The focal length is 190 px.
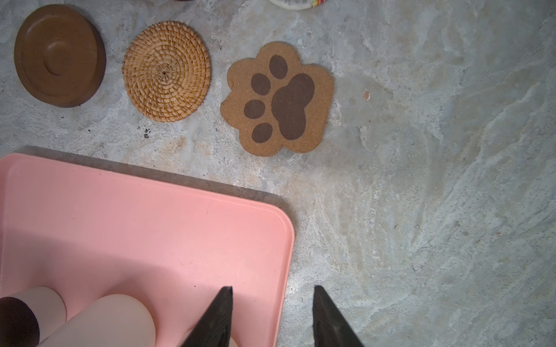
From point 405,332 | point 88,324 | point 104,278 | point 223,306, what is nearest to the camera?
point 223,306

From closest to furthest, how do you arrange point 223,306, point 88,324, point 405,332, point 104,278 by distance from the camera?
point 223,306, point 88,324, point 405,332, point 104,278

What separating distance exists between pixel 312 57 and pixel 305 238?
19.3 cm

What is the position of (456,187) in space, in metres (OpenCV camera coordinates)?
(0.206, 0.001, 0.213)

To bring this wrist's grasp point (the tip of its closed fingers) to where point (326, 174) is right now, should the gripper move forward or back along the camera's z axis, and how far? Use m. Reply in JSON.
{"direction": "forward", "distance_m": 0.129}

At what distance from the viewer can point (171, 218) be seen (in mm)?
239

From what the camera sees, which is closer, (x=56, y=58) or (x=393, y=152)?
(x=393, y=152)

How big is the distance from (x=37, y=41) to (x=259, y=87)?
274mm

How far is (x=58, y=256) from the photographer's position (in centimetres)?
25.6

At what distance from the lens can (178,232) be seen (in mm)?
239

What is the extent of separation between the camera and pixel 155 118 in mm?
233

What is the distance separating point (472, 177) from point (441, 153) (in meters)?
0.041

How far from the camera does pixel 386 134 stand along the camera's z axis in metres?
0.216

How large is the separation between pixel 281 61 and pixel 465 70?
19.5 centimetres

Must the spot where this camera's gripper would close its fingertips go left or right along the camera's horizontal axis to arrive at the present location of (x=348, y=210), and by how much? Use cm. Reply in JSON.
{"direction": "right", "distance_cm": 9.3}

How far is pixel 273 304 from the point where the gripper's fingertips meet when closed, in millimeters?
161

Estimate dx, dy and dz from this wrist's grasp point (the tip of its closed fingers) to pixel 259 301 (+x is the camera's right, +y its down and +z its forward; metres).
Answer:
(-0.009, 0.078, 0.140)

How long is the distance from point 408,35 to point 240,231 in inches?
10.80

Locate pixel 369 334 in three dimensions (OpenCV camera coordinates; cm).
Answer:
(12.0, 16.1, 22.7)

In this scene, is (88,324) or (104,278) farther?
(104,278)

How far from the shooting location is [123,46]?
237 millimetres

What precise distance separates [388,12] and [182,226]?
324 millimetres

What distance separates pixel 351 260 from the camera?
0.740ft

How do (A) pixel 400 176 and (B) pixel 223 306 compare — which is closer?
(B) pixel 223 306

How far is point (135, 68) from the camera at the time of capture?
0.233 m

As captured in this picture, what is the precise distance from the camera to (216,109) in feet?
0.759

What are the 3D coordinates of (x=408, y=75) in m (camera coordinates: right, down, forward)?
(0.153, -0.114, 0.212)
